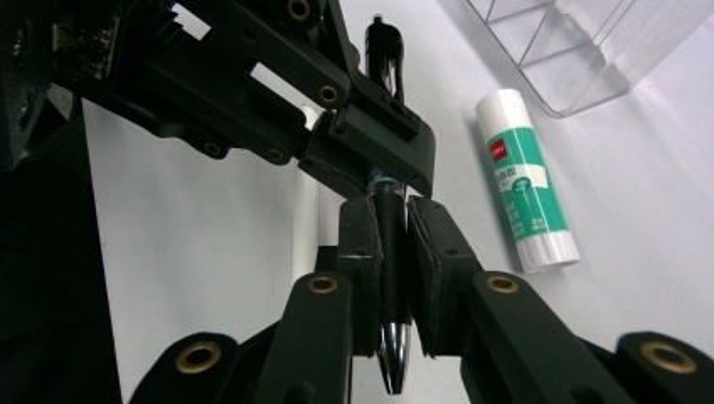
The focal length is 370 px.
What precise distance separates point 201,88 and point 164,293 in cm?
12.5

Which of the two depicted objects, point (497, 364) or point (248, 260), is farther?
point (248, 260)

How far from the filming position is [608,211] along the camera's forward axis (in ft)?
0.648

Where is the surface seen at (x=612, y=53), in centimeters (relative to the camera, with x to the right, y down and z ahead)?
(12.2, -7.1, 17.3)

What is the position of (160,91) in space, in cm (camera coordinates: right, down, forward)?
(-5.6, -3.1, 10.4)

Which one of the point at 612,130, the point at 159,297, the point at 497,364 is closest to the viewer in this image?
the point at 497,364

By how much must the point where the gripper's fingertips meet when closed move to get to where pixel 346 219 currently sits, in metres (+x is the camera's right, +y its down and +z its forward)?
(-0.011, -0.002, -0.025)

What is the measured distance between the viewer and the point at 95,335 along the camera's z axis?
0.227m

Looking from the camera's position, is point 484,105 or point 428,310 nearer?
point 428,310

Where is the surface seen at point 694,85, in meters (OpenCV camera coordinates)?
(0.211, -0.073, 0.227)

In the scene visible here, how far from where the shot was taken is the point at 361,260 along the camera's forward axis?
0.242 feet

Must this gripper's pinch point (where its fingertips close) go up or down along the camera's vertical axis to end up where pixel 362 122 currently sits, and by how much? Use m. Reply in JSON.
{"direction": "up", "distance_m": 0.029}

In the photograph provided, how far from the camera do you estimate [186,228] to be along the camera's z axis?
0.199 m

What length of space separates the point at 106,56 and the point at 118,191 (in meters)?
0.137

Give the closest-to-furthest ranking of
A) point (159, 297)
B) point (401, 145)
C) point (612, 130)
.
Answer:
point (401, 145)
point (159, 297)
point (612, 130)

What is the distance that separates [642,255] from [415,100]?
0.149 m

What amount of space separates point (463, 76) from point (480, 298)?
20.0 centimetres

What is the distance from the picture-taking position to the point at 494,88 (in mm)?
230

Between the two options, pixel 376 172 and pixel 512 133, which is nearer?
pixel 376 172

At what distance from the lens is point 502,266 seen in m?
0.188

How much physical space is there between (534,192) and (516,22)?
141 mm

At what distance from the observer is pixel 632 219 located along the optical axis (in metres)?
0.195

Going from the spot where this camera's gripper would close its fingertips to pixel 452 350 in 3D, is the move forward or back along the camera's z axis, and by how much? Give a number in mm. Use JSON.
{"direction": "back", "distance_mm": 36}

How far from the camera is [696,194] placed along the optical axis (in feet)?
0.656

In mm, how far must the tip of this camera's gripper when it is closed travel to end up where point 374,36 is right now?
73

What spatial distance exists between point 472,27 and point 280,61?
0.673 ft

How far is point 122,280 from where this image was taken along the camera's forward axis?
0.188 meters
